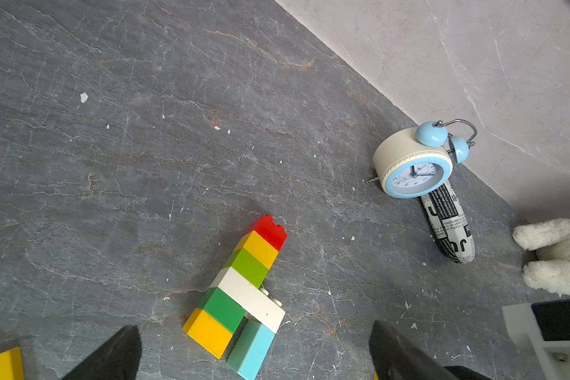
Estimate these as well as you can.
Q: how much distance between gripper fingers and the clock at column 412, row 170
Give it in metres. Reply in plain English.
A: The clock at column 412, row 170 sits 0.318 m from the gripper's fingertips.
